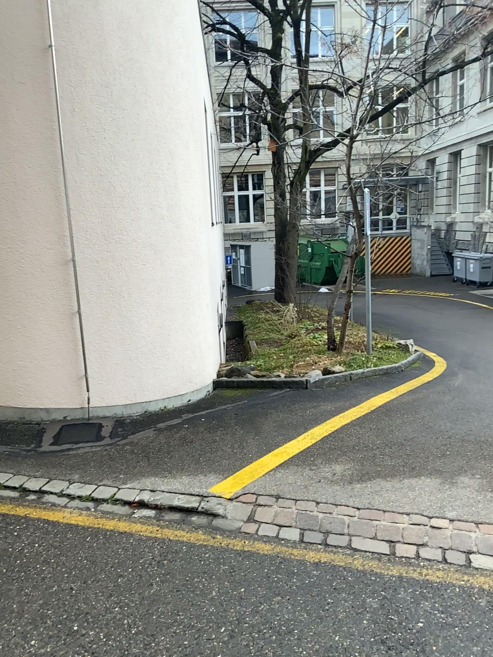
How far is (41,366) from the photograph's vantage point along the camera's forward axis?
4.26 metres

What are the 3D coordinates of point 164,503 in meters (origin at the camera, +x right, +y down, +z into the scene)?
(-0.46, 1.04, 3.11)

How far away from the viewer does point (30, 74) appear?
388 cm

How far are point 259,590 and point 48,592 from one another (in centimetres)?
91

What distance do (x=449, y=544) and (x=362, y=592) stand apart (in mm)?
591

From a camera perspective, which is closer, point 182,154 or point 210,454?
point 210,454

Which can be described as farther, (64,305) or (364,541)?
(64,305)

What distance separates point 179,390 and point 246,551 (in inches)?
94.3

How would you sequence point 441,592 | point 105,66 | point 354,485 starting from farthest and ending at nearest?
point 105,66 → point 354,485 → point 441,592

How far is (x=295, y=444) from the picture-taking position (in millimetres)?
3902

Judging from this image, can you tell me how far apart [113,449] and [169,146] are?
250 cm

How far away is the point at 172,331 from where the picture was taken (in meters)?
4.80

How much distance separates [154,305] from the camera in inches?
182

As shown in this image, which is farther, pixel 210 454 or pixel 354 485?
pixel 210 454

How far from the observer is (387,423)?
14.3ft

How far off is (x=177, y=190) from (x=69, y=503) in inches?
108

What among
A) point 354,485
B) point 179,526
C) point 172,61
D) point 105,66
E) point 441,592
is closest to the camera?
point 441,592

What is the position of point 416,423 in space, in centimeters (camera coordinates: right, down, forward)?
(136, 81, 435)

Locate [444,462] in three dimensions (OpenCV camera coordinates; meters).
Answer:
(1.30, 0.92, 3.58)

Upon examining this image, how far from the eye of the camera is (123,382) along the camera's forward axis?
14.9 feet

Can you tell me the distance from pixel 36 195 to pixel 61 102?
0.69m

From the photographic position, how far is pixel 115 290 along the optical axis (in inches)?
172

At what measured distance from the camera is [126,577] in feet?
8.06
